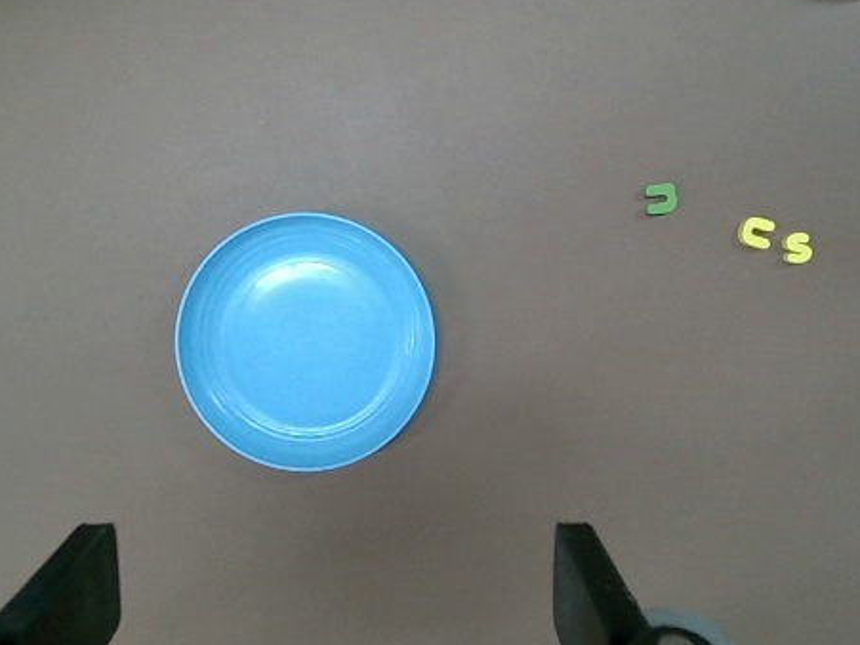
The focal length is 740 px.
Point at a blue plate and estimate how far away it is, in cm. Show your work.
Location: (306, 321)
Endpoints: (176, 342), (433, 342)
Size in the image = 433 - 176 = 257 px
True size ≈ 19.7 cm
Depth = focal length * true size / size in the image = 740 * 19.7 / 257 = 56.7 cm
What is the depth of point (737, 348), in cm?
59.1
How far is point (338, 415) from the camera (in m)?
0.58
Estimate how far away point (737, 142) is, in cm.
58.8
